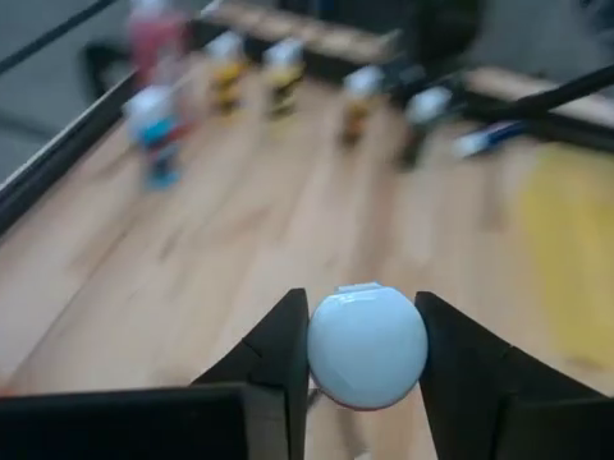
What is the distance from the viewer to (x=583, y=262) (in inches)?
17.68

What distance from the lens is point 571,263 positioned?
44.6 centimetres

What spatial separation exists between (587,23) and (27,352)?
2.684 m

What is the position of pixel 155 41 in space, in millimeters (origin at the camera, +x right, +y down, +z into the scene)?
(-152, -191, 430)

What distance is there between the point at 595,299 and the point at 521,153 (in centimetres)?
24.2

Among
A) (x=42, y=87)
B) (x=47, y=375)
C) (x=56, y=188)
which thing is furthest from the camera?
(x=42, y=87)

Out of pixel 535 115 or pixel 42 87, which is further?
pixel 42 87

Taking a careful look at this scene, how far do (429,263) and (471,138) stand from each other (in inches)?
8.52

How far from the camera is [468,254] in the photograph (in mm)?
443

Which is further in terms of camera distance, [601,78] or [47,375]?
[601,78]

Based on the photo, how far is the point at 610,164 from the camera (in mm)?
578

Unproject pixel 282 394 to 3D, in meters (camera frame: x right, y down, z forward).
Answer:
(-0.004, 0.024, 0.061)

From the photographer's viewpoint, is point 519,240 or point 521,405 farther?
point 519,240

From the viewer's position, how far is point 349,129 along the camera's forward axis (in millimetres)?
512

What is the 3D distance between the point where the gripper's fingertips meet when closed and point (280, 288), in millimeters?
290

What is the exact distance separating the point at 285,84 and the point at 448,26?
0.724ft

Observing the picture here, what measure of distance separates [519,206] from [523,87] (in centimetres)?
32.1

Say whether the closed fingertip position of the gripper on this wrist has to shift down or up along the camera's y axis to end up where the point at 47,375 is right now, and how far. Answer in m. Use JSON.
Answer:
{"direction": "down", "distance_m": 0.090}

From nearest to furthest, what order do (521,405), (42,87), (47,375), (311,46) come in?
(521,405)
(47,375)
(311,46)
(42,87)

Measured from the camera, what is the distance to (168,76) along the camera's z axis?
0.462 m

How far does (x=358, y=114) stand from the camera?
49.5 cm

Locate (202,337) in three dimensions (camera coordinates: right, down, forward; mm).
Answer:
(-87, 91, 355)

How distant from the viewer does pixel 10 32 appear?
225.4 cm

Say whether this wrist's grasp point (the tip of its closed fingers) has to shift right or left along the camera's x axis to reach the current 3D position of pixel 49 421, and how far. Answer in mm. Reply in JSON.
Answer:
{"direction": "left", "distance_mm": 40}

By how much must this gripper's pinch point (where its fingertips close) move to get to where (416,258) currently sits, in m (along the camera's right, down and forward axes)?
(0.098, 0.010, 0.323)

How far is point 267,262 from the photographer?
411mm

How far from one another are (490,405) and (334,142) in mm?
505
